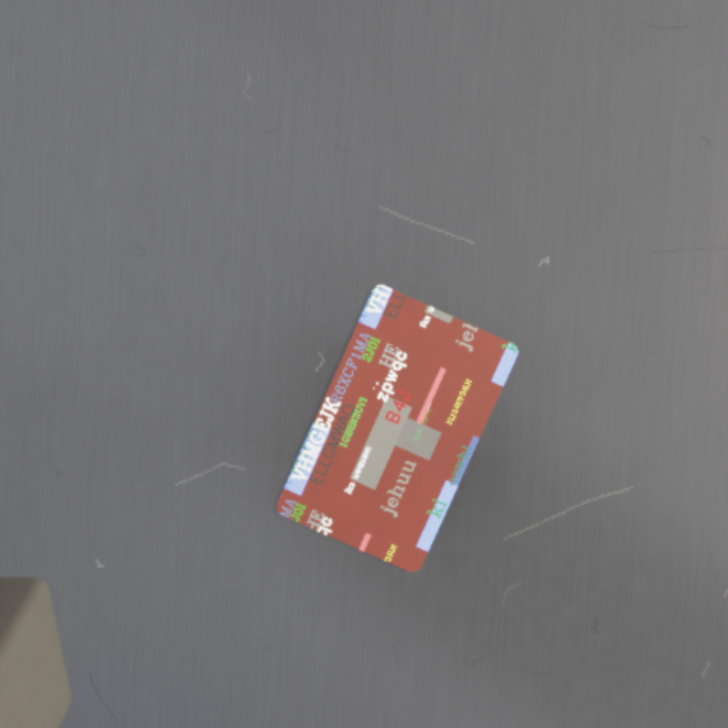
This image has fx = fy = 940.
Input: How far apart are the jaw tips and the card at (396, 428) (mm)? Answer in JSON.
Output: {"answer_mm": 217}
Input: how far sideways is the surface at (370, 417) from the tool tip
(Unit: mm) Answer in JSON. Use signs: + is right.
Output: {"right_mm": -25}
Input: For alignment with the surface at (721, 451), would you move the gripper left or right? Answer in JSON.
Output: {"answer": "right"}
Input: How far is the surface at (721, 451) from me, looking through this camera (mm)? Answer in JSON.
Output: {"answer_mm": 324}
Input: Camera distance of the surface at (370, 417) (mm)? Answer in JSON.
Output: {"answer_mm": 321}
